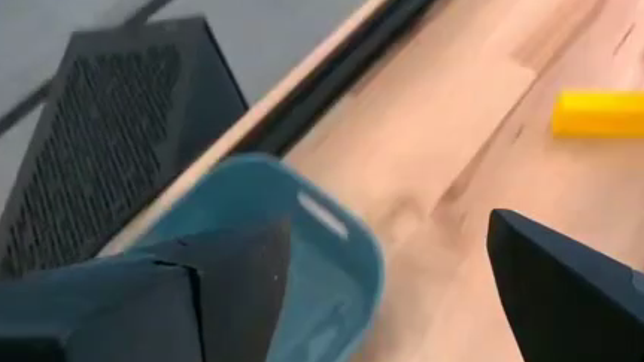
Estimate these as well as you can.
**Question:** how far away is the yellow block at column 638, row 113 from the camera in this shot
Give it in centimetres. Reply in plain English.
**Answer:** It's 26.3 cm away.

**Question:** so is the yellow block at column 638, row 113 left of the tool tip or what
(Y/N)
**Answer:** N

